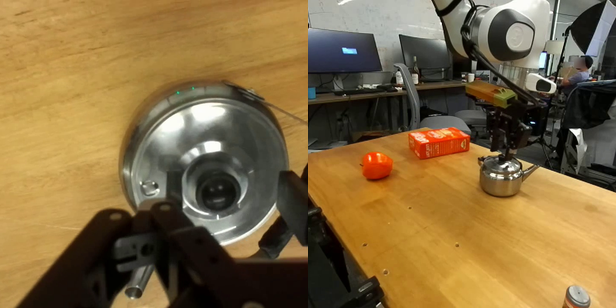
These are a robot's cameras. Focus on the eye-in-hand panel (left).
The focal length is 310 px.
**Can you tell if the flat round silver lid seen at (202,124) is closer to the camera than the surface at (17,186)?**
Yes

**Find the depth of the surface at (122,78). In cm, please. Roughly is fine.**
Around 24 cm

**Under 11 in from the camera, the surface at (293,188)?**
Yes

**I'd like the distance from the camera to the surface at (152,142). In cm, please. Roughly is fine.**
Around 18 cm

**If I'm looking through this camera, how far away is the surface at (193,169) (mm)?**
Around 173 mm

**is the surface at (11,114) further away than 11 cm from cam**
Yes

